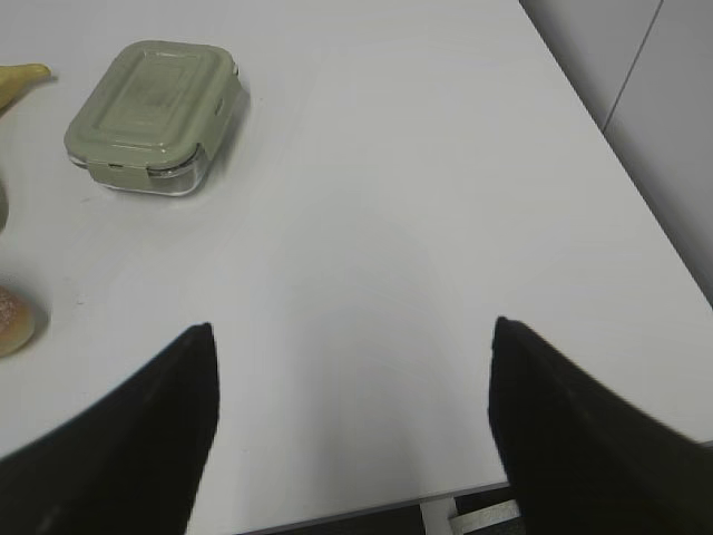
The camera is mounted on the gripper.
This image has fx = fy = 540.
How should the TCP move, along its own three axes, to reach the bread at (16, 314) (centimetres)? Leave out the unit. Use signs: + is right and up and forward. [-20.4, -10.5, 19.8]
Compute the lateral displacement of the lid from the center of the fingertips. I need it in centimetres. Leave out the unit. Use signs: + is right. -14.4
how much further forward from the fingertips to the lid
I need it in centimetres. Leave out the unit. 32.6
